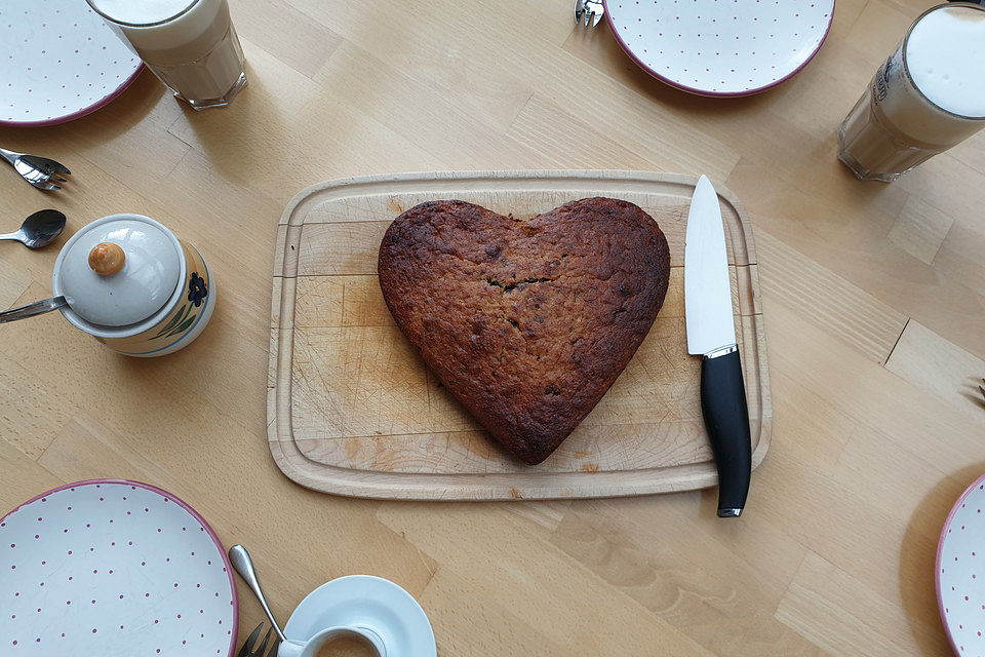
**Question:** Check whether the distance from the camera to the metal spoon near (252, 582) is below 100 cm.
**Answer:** Yes.

